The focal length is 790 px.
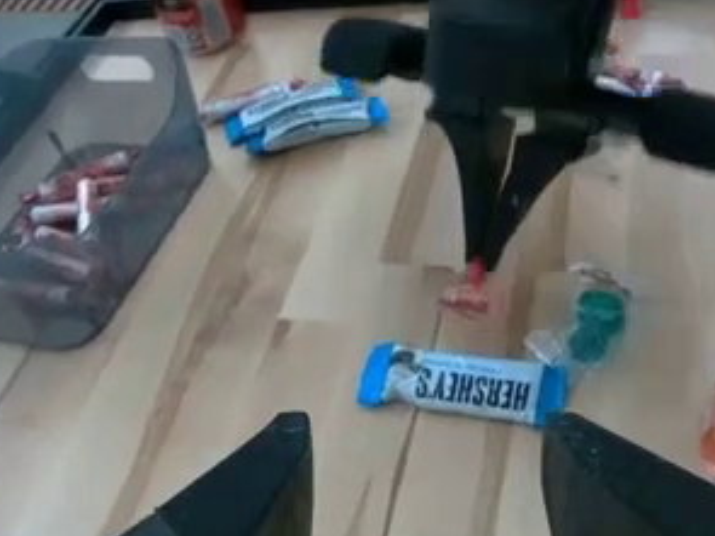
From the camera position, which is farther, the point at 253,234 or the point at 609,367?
the point at 253,234

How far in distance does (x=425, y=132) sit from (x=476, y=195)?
0.150 m

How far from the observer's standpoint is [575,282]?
0.395m

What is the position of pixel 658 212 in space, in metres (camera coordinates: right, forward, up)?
(0.159, 0.418, 0.029)

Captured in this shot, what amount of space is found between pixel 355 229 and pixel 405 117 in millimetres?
106

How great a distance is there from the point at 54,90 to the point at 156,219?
0.152m

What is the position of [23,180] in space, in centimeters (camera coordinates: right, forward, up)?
(-23.2, 54.7, 6.0)

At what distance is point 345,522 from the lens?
0.329m

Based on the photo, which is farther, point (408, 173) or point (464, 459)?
point (408, 173)

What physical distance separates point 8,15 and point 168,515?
3.276 m

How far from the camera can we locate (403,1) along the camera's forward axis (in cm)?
62.8

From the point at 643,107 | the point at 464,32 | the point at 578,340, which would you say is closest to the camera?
the point at 464,32

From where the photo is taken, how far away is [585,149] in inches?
13.13

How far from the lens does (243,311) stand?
429 millimetres

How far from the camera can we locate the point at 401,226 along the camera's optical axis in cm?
45.0

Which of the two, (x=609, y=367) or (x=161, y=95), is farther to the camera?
(x=161, y=95)

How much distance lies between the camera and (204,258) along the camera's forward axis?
46.6 centimetres

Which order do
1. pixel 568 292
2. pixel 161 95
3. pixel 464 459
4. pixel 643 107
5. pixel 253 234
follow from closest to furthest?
pixel 643 107 → pixel 464 459 → pixel 568 292 → pixel 253 234 → pixel 161 95

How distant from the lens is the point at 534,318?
385mm

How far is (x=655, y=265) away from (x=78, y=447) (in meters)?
0.303

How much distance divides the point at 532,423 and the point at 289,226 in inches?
7.77

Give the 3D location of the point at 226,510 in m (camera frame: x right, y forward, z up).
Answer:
(-0.013, 0.074, -0.023)

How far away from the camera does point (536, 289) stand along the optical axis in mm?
398
